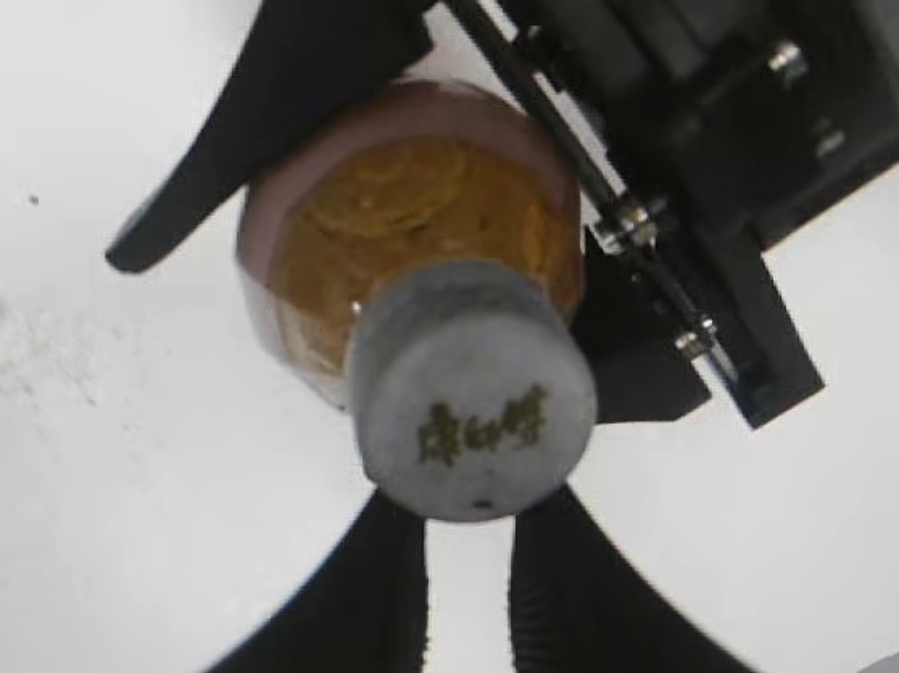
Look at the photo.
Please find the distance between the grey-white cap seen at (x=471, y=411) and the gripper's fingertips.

about 0.037 metres

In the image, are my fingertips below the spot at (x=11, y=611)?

no

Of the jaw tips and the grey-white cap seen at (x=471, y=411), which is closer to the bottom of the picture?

the jaw tips

